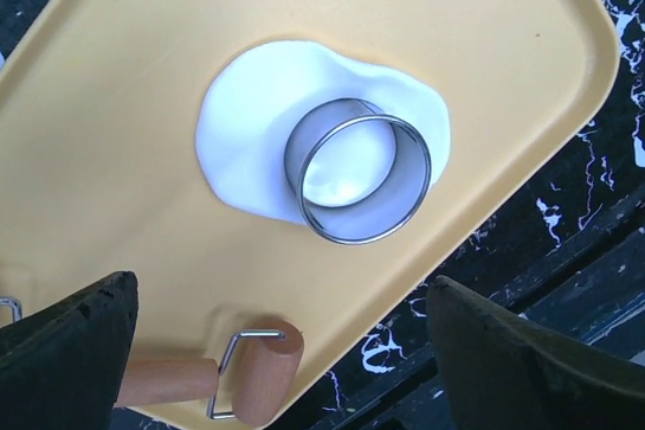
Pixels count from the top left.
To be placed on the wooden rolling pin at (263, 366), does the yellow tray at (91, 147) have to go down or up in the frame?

down

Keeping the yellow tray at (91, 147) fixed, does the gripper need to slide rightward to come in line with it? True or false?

False.

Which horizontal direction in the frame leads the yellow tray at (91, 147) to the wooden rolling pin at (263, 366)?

right

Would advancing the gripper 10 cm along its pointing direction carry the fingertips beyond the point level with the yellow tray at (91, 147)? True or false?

True.

